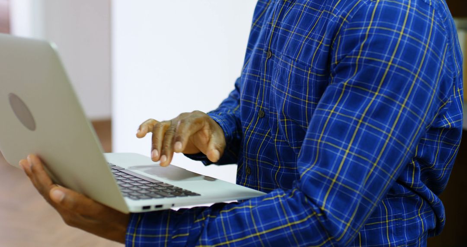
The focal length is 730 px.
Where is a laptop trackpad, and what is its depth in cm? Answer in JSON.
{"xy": [173, 173], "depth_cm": 112.9}
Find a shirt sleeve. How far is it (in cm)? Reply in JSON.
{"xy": [228, 127], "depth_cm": 128.7}
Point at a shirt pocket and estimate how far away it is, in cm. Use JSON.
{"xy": [292, 99], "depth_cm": 109.1}
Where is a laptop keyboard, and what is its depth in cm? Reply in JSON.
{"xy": [145, 186], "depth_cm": 101.3}
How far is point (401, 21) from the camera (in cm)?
94.7
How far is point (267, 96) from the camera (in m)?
1.186
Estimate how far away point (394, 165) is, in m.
0.943
